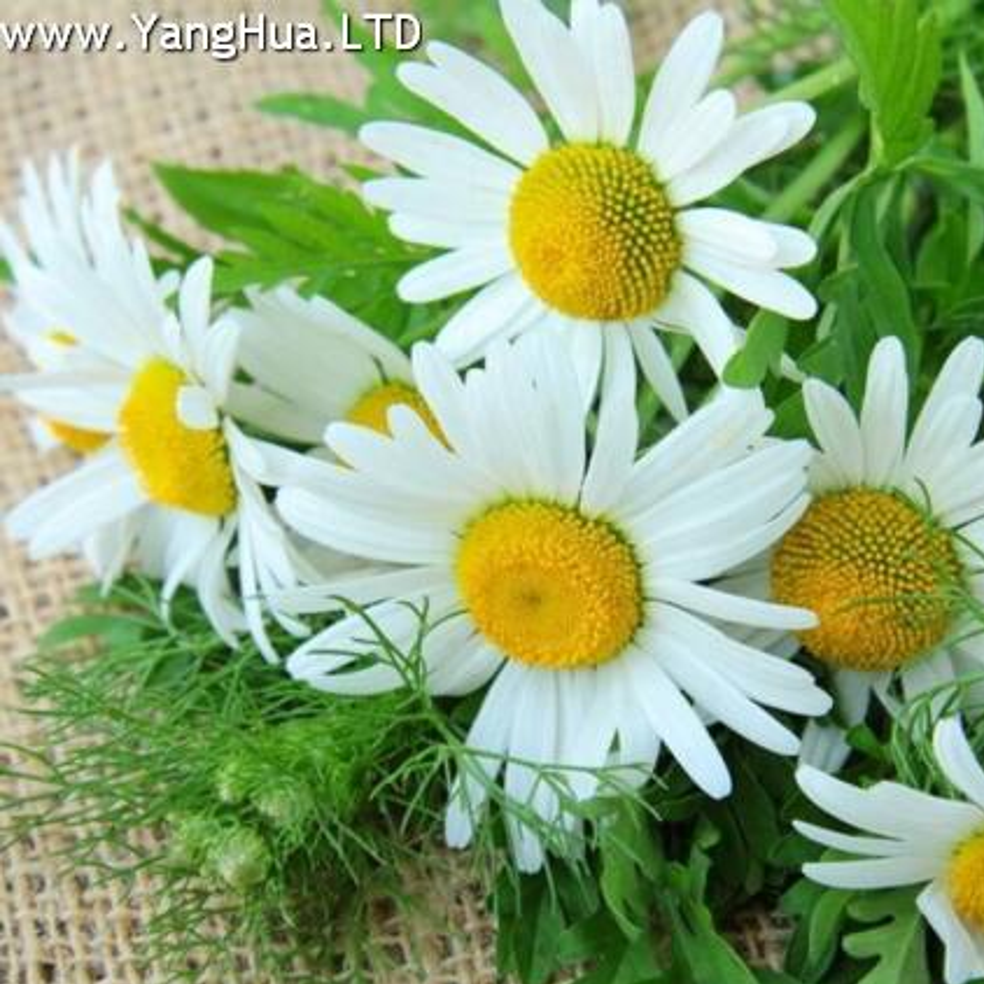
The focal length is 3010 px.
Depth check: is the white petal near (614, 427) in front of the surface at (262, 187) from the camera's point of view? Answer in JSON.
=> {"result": true}
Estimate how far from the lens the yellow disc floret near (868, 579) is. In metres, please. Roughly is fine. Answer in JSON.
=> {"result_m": 0.26}
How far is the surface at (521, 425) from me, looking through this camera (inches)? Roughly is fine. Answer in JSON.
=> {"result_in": 10}
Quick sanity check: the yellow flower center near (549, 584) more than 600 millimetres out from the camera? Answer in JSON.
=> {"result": false}
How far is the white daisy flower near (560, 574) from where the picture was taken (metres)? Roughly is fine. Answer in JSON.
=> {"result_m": 0.26}
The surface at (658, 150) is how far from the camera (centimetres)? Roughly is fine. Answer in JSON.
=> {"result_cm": 26}
